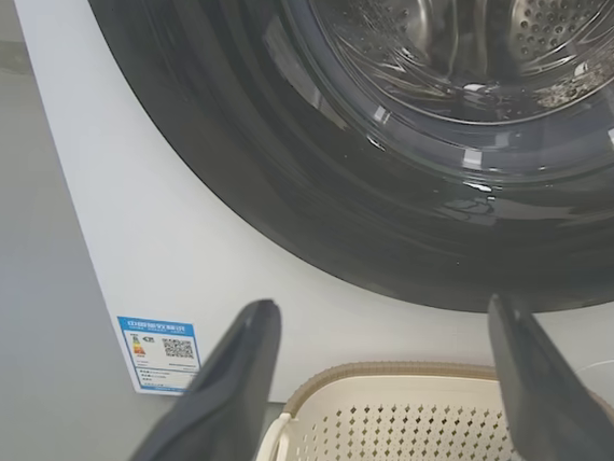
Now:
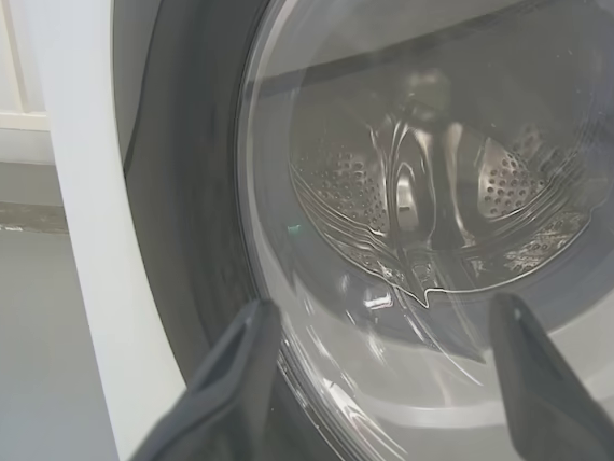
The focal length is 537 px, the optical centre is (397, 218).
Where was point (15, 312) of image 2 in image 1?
out of view
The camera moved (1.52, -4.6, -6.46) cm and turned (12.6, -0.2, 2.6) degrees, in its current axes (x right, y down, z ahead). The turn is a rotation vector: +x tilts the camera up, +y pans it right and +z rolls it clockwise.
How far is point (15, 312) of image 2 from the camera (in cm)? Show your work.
Match in image 1: out of view, so can't triangulate
Depth by eye ≈ 86.4 cm
